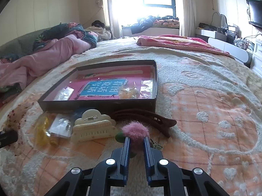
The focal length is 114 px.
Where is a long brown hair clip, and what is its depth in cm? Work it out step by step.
Location: (147, 116)
Edge pixels: (117, 111), (169, 127)
Span in the image = sqrt((169 - 117)**2 + (127 - 111)**2) = 54 px
True span ~ 9.0 cm
Distance = focal length * true span / span in the image = 114 * 9.0 / 54 = 19.0 cm
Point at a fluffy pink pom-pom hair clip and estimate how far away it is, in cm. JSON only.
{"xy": [136, 130], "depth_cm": 12.3}
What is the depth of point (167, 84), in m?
0.28
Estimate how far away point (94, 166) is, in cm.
12.8
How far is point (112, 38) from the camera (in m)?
2.09
